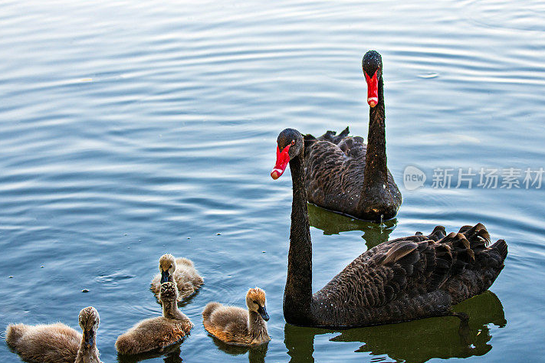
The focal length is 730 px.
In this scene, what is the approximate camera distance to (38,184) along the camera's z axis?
756 cm

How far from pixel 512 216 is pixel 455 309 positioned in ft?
4.96

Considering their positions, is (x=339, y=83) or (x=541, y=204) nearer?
(x=541, y=204)

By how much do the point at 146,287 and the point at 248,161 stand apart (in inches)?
103

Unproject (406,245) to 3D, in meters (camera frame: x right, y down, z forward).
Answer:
(0.93, 0.44, 5.10)

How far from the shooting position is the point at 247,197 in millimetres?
7073

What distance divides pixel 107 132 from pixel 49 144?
70cm

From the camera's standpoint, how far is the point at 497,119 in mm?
8557

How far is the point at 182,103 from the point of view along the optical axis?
32.0 feet

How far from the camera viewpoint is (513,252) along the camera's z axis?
5.82 m

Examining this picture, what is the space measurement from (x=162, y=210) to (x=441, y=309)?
2882 mm

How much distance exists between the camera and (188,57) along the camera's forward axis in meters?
11.6

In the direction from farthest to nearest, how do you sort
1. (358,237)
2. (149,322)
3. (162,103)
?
1. (162,103)
2. (358,237)
3. (149,322)

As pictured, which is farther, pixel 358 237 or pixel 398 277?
pixel 358 237

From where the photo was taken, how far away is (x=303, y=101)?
9.50 meters

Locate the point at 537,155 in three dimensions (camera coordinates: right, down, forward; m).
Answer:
(2.71, -0.26, 7.52)

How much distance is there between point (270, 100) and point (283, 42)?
2568 mm

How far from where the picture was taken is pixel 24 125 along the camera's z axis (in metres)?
9.21

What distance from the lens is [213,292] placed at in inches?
218

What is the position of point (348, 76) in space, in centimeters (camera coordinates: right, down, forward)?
(107, -147, 1032)

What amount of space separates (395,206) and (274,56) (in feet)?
17.4

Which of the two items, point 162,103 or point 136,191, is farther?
point 162,103

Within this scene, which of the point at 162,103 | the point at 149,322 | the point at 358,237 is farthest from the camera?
the point at 162,103
